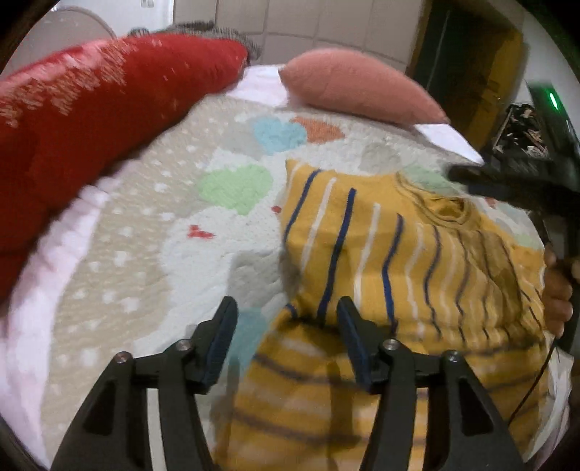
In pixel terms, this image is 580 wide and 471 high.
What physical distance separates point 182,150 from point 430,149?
493mm

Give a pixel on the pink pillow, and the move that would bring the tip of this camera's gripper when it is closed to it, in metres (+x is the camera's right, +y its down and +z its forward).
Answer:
(359,92), offset (0.155, -0.358, 0.252)

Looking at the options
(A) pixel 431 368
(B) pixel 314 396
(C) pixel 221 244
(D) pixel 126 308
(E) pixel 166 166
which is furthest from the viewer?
(E) pixel 166 166

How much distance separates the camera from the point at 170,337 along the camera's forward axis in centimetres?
13.2

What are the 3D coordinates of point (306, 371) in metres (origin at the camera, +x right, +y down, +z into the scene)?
(0.012, 0.082, 0.126)

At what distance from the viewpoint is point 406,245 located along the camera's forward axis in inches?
5.95

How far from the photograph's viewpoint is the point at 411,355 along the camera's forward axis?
2.57 inches

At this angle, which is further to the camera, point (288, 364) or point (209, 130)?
point (209, 130)

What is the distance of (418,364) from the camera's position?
0.065 metres

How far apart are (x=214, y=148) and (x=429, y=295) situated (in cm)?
30.7

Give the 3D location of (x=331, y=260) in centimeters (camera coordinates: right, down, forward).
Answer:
(3.0, 1.2, 15.0)

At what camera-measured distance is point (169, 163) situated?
9.76 inches

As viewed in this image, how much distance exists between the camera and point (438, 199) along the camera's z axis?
0.261 metres

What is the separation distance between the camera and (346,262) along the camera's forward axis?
14.9 cm

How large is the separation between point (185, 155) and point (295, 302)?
244mm

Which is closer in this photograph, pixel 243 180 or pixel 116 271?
pixel 116 271

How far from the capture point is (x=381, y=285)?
14.4 cm

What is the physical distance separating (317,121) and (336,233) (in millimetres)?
290
